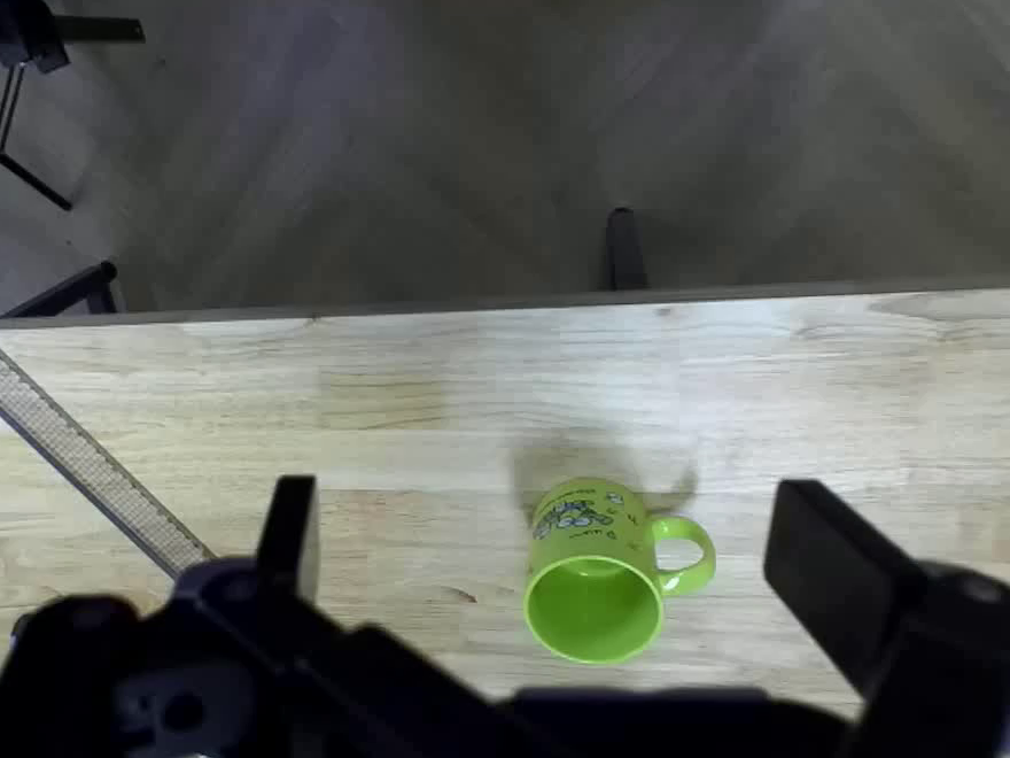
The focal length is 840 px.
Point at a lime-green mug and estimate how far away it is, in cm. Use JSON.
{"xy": [597, 589], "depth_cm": 60.0}
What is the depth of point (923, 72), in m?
1.058
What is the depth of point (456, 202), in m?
1.232
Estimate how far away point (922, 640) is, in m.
0.097
